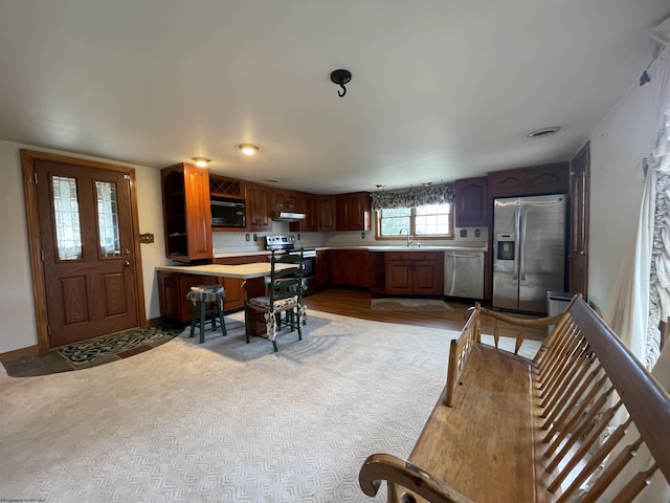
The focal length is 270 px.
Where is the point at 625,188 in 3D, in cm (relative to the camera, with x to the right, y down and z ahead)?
(191, -42, 180)

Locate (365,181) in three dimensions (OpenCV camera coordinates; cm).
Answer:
(55, -124, 487)

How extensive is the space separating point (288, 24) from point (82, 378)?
10.0ft

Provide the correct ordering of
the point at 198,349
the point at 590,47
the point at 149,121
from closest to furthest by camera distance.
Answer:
the point at 590,47, the point at 149,121, the point at 198,349

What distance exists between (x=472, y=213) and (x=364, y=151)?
2.50 m

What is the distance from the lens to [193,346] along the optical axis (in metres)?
3.00

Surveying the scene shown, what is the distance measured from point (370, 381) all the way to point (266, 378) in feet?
2.83

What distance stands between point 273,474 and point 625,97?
3.27 meters

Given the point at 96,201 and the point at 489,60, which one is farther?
the point at 96,201

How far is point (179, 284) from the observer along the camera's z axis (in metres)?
3.58

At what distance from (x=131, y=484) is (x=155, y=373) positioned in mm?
1212

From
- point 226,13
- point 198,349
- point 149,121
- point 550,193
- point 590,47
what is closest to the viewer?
point 226,13

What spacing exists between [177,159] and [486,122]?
11.3 ft

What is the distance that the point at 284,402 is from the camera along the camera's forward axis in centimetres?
196

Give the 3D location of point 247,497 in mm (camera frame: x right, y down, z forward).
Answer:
(-405, 1138, 1266)

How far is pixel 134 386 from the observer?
220 cm

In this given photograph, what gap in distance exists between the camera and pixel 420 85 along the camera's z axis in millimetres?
1780

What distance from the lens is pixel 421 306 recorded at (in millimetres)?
4453

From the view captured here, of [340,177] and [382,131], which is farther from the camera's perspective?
[340,177]

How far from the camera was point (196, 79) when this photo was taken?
1.66 m

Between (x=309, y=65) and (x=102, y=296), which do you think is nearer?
(x=309, y=65)

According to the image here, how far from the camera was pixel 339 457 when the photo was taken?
58.4 inches

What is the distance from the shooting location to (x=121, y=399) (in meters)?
2.01
